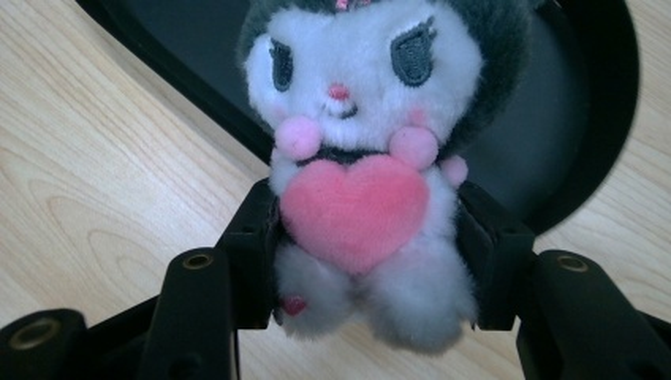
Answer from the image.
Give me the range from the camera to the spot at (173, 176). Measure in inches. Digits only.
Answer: 7.1
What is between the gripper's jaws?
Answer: A black-and-white plush character.
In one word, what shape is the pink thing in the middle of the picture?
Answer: Heart
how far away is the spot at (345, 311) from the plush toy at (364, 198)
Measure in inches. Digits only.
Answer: 1.0
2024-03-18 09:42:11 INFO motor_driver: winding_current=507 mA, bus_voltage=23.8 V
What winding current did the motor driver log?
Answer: 507 mA
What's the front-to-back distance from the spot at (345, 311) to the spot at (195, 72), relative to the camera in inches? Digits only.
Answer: 4.1
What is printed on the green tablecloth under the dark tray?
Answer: There's no green tablecloth; it's a bare light wood-grain surface.
